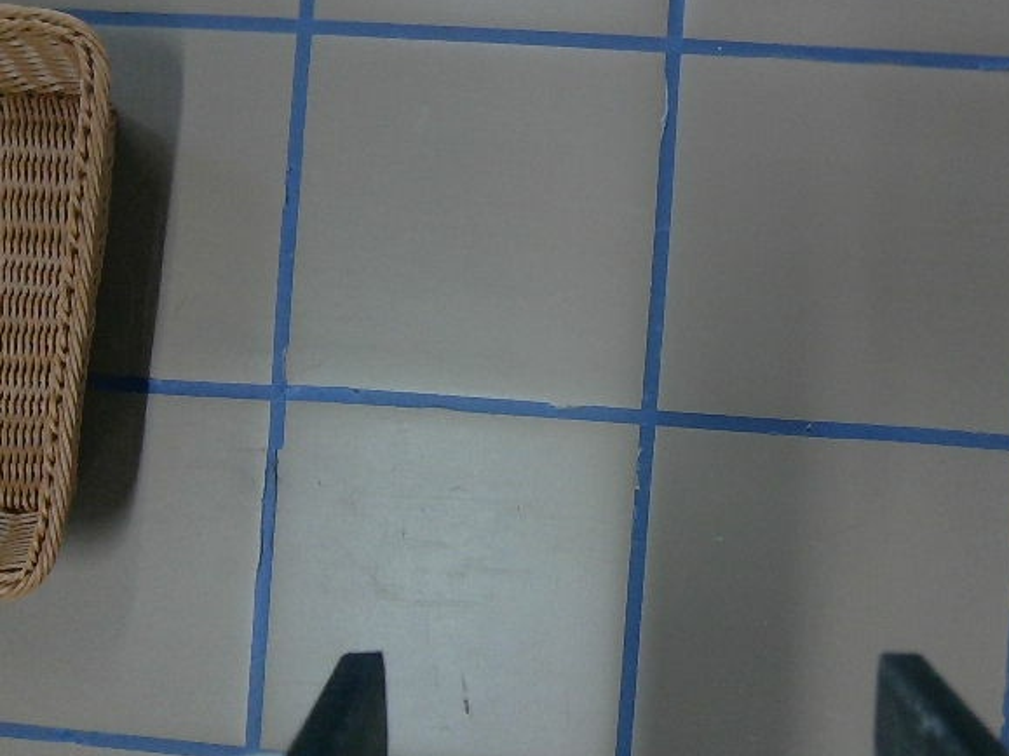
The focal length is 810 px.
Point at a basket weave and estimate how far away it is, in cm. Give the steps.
Location: (56, 114)
Opposite edges: (56, 13), (56, 553)
Size in the image = 553 - 13 = 540 px
True size ≈ 31.7 cm
Distance from the camera = focal length · true size / size in the image = 810 · 31.7 / 540 = 47.5 cm
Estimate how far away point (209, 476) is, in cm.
52.8
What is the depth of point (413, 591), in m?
0.523
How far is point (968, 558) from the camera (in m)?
0.510
